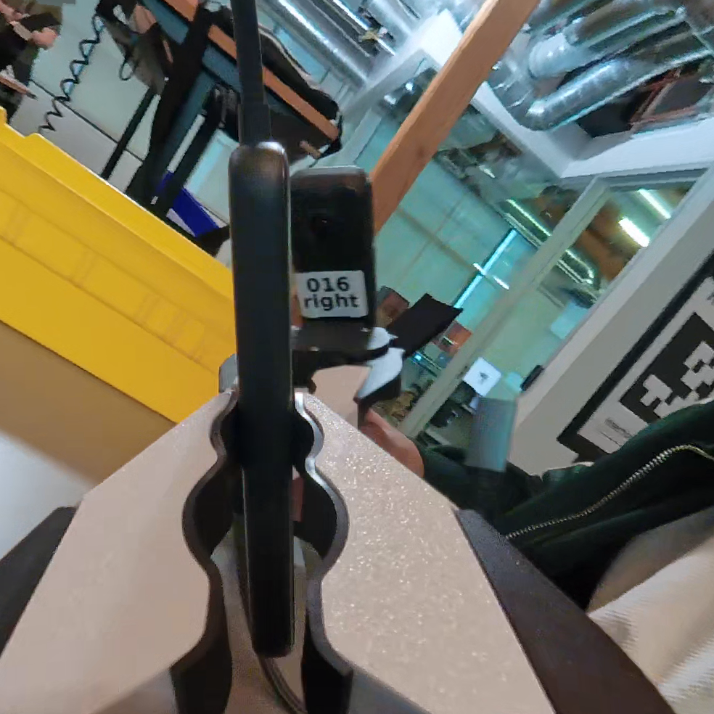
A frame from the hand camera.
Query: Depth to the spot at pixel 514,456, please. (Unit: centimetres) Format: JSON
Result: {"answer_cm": 317.8}
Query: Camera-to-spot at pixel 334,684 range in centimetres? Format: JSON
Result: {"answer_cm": 6.6}
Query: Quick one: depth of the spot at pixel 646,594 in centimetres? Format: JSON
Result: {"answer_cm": 32.9}
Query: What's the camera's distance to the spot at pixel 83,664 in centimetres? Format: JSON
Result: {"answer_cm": 6.1}
